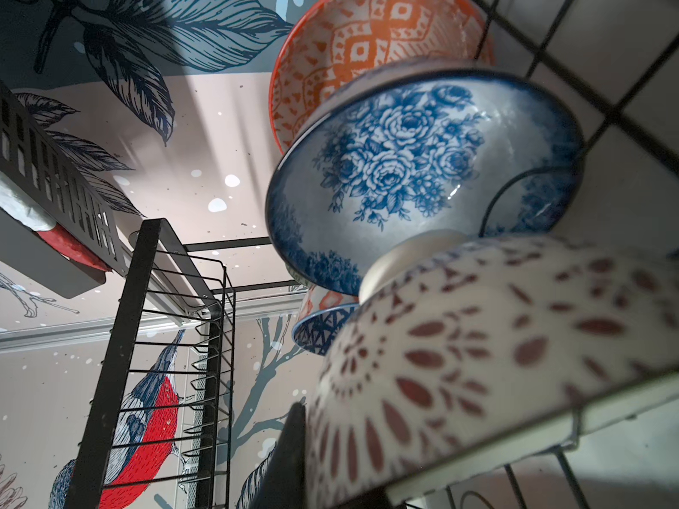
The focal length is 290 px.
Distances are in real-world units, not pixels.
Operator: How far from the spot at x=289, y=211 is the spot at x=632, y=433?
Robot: Roughly 15.0 centimeters.
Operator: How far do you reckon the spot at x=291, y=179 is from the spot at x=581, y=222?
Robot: Roughly 11.6 centimeters.
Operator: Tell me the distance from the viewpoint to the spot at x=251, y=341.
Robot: Roughly 73.4 centimeters.
